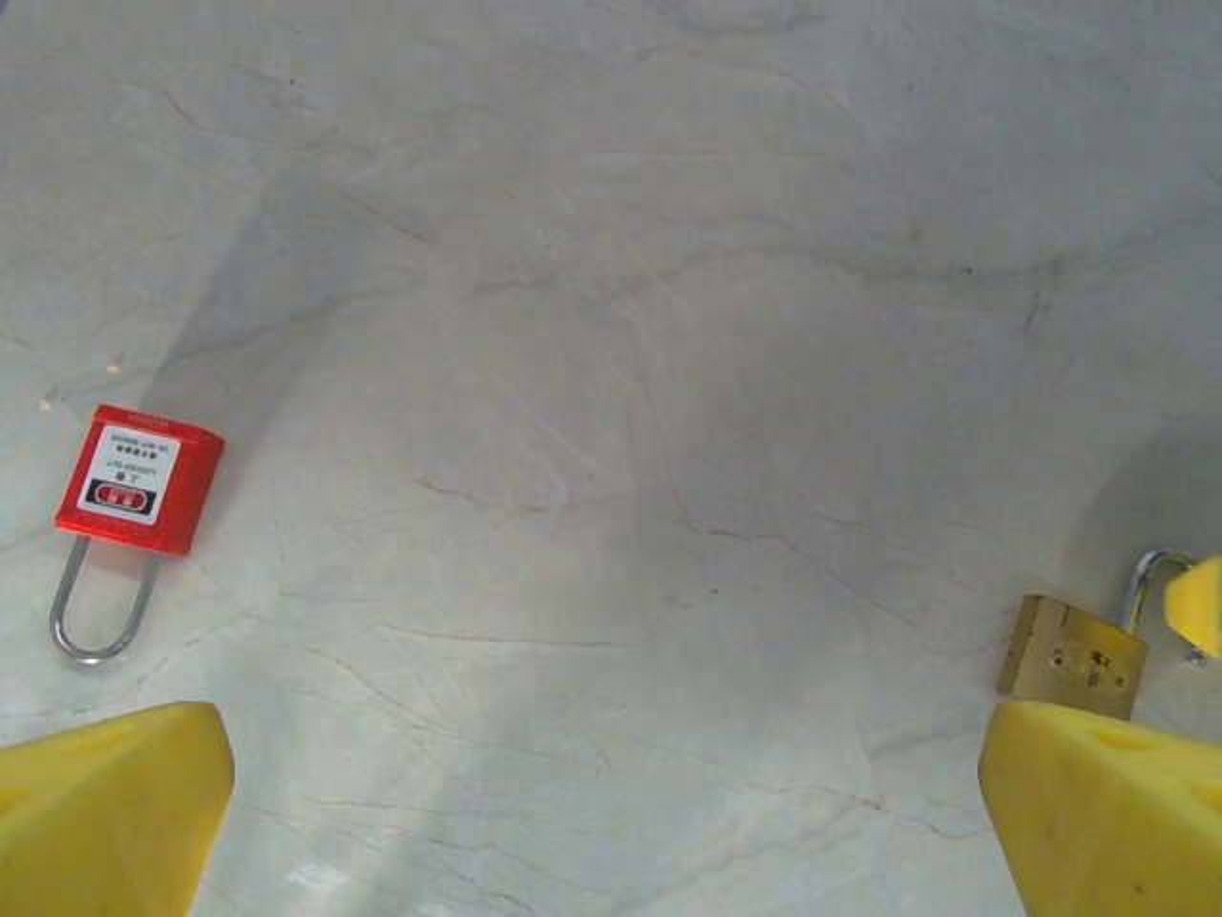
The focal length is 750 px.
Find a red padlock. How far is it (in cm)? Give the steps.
Pixel: (138, 480)
Edge pixels: (78, 661), (161, 419)
Size in pixels = sqrt((161 - 78)^2 + (661 - 419)^2) = 256 px
Physical size ≈ 9.1 cm
Depth = focal length * physical size / size in pixels = 750 * 9.1 / 256 = 26.7 cm
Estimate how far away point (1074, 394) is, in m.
0.306
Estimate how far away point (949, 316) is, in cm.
30.9
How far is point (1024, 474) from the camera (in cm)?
29.8
